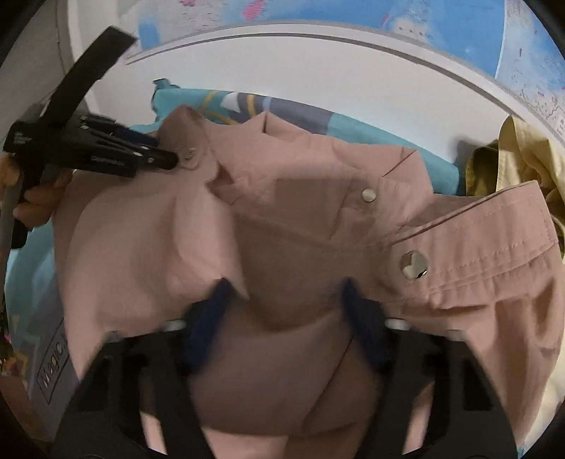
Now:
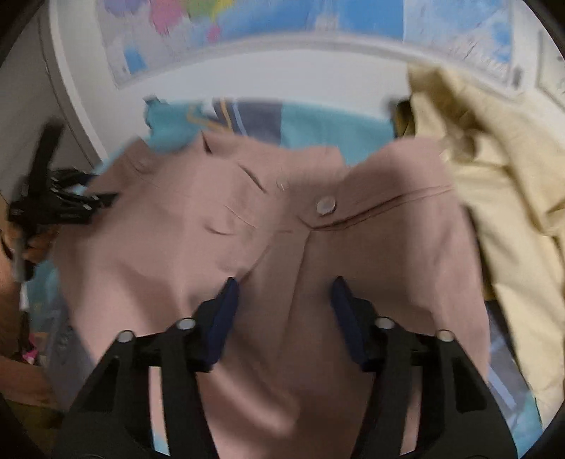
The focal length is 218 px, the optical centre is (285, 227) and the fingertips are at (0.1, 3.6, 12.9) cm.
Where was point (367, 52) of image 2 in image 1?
[451, 80]
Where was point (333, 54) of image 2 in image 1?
[410, 69]
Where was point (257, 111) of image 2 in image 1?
[297, 116]
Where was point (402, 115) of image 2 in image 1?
[473, 165]
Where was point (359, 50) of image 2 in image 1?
[443, 73]
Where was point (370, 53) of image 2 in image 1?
[456, 80]
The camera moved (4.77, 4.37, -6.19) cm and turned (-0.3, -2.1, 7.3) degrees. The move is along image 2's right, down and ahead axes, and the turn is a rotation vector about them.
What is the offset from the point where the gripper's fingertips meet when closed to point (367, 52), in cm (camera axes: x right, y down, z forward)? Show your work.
In image 1: (451, 80)
Lens distortion: too large to triangulate
Estimated depth: about 17.9 cm
Right of the camera: about 9.6 cm
Down from the camera: about -20.6 cm
From the fingertips = (right, down, depth) - fingertips = (9.6, -20.6, 17.9) - (0.1, 3.6, 12.9) = (9.5, -24.2, 5.0) cm
Would the fingertips close on that exact spot? no
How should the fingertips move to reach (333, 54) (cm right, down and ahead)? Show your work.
In image 1: (410, 69)
Lens distortion: too large to triangulate
Estimated depth: about 20.1 cm
Right of the camera: about 6.0 cm
Down from the camera: about -21.5 cm
From the fingertips = (right, down, depth) - fingertips = (6.0, -21.5, 20.1) - (0.1, 3.6, 12.9) = (5.9, -25.1, 7.2) cm
Would the fingertips close on that exact spot? no
